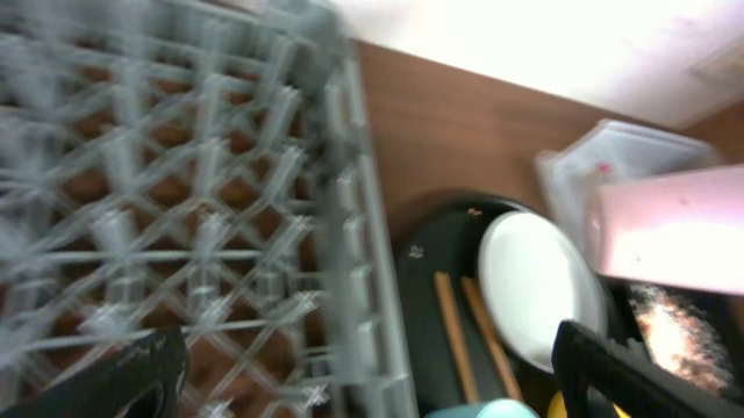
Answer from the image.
Is the gripper more to the left than the chopstick near (448, 305) is?
(A) Yes (B) No
(A) Yes
What's the along-axis gap between the gripper tips and the chopstick near (448, 305)?
(A) 26 mm (B) 233 mm (C) 112 mm (D) 54 mm
(B) 233 mm
